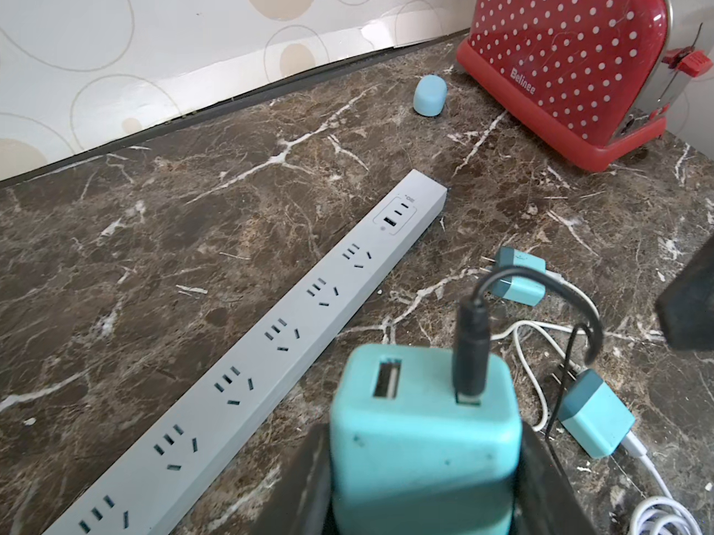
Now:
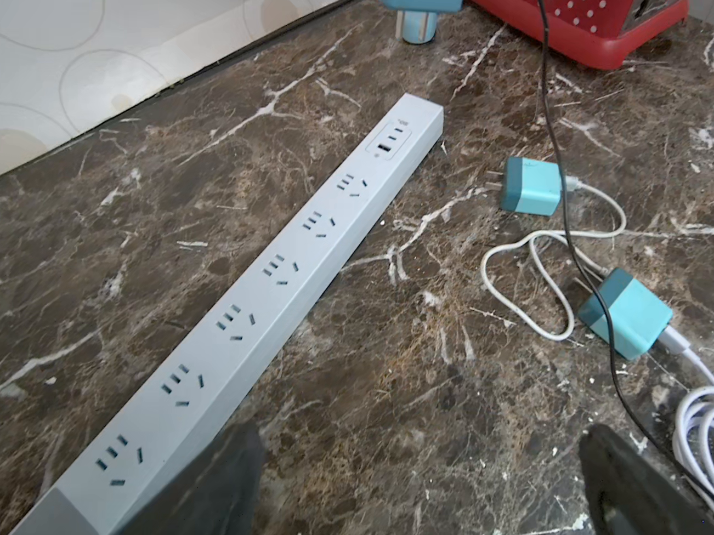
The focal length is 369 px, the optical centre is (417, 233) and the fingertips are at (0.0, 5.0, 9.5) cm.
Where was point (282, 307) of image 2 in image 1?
[280, 375]
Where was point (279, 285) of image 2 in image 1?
[279, 351]
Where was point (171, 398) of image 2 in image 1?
[163, 460]
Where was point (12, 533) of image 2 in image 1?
out of view
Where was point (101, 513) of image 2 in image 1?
out of view
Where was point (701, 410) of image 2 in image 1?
[653, 516]
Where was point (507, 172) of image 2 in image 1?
[499, 260]
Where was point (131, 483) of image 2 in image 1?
out of view
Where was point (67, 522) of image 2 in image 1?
out of view
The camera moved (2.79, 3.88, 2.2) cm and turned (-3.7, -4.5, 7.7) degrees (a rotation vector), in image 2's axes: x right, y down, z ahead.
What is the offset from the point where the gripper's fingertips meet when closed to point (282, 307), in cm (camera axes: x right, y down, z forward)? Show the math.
In image 1: (280, 375)
Lens distortion: small, but non-square pixels can throw off triangulation
Estimated depth ≈ 24.3 cm
Right of the camera ≈ -8.9 cm
Down from the camera ≈ 4.6 cm
Offset = (right, down, depth) − fingertips = (-8.9, 4.6, 24.3) − (0.0, 5.0, 9.5) = (-8.9, -0.4, 14.8) cm
Would the fingertips close on that exact spot? no
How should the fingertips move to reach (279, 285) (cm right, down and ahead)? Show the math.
In image 1: (279, 351)
Lens distortion: small, but non-square pixels can throw off triangulation
Estimated depth ≈ 25.2 cm
Right of the camera ≈ -9.5 cm
Down from the camera ≈ 3.3 cm
Offset = (right, down, depth) − fingertips = (-9.5, 3.3, 25.2) − (0.0, 5.0, 9.5) = (-9.5, -1.7, 15.7) cm
Would the fingertips close on that exact spot? no
